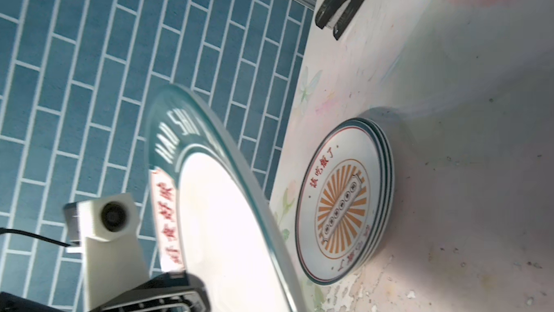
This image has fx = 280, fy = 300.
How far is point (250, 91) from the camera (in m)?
0.648
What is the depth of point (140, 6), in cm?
55.0
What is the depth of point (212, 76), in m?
0.614
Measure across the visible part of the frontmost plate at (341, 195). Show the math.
Physical span ≈ 16.9 cm
Opposite edges: (317, 282), (362, 126)
Span in the image = √((362 - 317)² + (282 - 126)²) = 162 px
